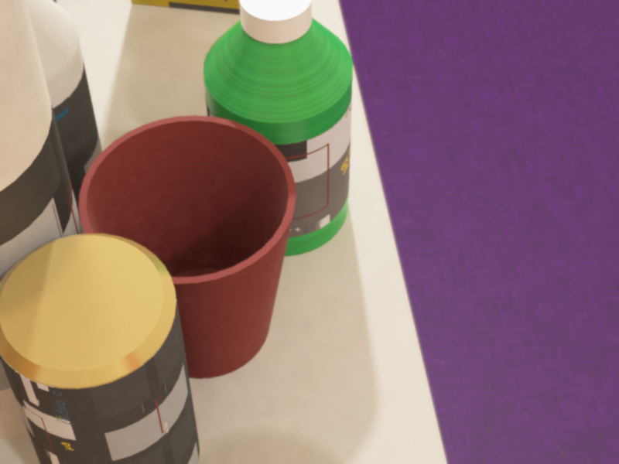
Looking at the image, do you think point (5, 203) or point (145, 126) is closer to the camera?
point (5, 203)

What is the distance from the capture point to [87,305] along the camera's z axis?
1.436ft

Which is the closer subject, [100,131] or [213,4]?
[100,131]

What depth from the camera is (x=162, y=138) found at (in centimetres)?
53.4

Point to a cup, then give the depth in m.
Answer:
[201,226], 0.573 m

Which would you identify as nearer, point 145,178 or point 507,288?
point 145,178

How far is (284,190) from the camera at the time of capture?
20.30 inches

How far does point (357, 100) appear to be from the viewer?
66.5 centimetres

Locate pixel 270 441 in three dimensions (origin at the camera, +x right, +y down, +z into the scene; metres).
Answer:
(-0.017, 0.091, 0.541)

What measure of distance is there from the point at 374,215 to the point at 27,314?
22.7cm

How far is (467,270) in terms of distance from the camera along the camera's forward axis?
1555 millimetres

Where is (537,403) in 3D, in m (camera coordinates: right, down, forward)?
(0.264, 0.198, 1.439)

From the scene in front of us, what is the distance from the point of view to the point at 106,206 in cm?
52.7

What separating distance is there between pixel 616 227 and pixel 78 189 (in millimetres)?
1131

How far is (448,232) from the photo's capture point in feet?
5.220

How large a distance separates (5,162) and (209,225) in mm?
164

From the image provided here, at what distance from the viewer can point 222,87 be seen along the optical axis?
20.93 inches

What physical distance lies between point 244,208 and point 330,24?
0.184 meters
